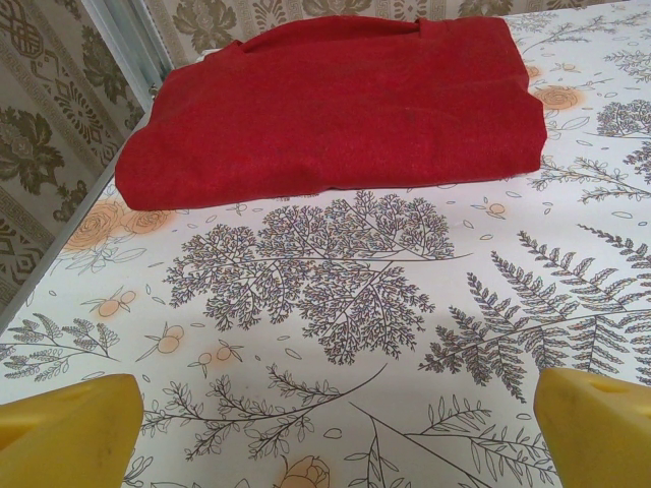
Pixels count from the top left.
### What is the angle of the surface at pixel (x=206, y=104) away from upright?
88 degrees

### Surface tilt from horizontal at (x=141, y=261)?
0 degrees

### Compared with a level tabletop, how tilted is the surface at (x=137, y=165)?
23 degrees

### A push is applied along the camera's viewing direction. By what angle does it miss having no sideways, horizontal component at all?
41 degrees

